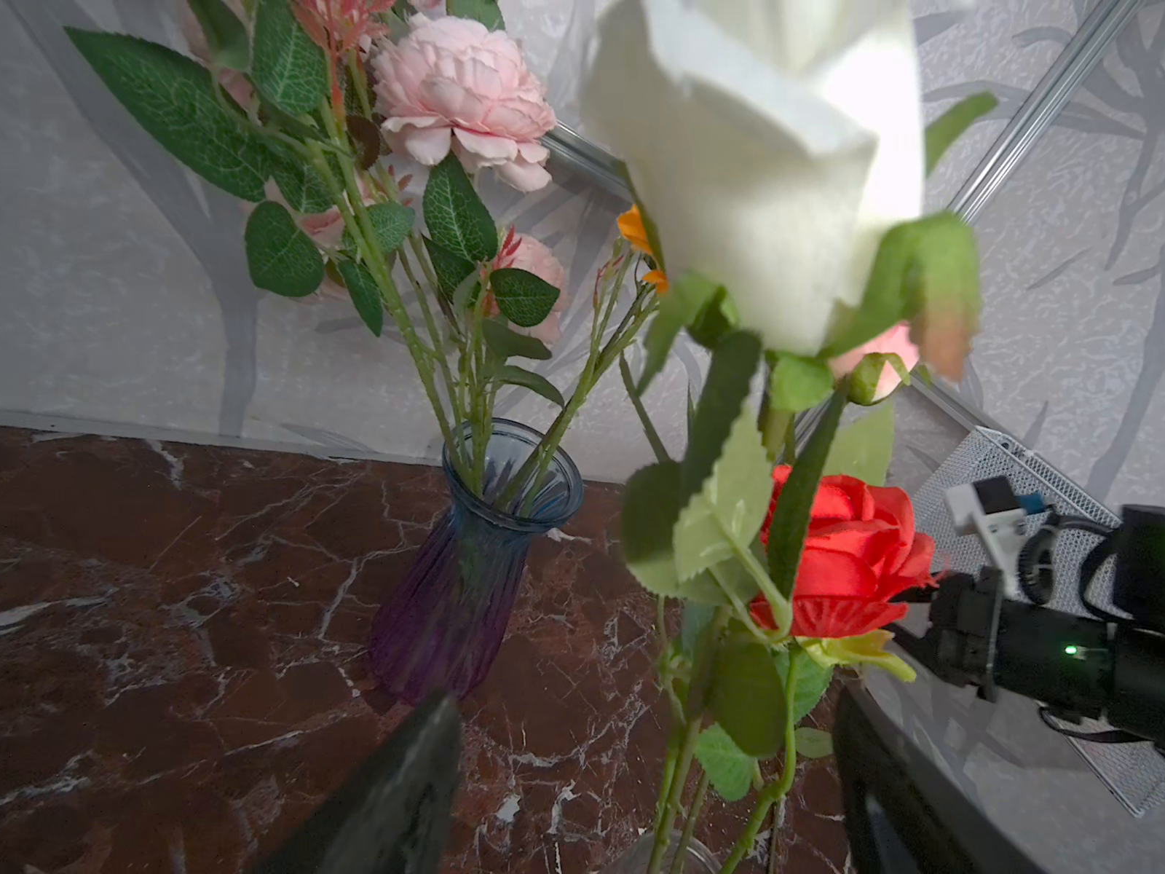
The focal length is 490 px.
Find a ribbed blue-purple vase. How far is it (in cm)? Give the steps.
Location: (441, 620)
Edge pixels: (392, 693), (537, 432)
Span in pixels = sqrt((537 - 392)^2 + (693 - 432)^2) = 299 px
Physical span: about 22.8 cm
Depth = focal length * physical span / span in pixels = 490 * 22.8 / 299 = 37.4 cm
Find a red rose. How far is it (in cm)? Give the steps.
Location: (869, 556)
Edge pixels: (852, 636), (885, 487)
Span in pixels = sqrt((885 - 852)^2 + (636 - 487)^2) = 153 px
Physical span: about 5.3 cm
Depth = focal length * physical span / span in pixels = 490 * 5.3 / 153 = 17.0 cm
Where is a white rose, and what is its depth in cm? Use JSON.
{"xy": [752, 107], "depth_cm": 5.0}
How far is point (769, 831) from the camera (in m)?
0.479
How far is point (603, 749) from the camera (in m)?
0.461
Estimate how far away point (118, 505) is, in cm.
40.6
